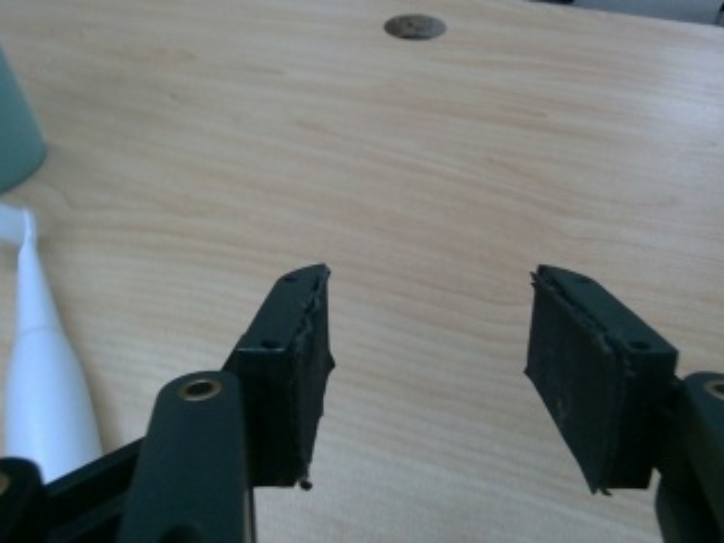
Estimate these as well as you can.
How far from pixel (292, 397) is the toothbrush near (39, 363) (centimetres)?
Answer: About 13.9 cm.
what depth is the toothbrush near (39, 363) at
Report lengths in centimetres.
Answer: About 17.2 cm.
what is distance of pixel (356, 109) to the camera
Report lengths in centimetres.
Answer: About 30.7 cm.
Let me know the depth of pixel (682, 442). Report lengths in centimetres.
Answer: About 6.5 cm.
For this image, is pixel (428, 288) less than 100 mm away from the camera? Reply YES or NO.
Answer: NO.
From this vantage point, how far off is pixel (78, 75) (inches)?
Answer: About 13.5 in.
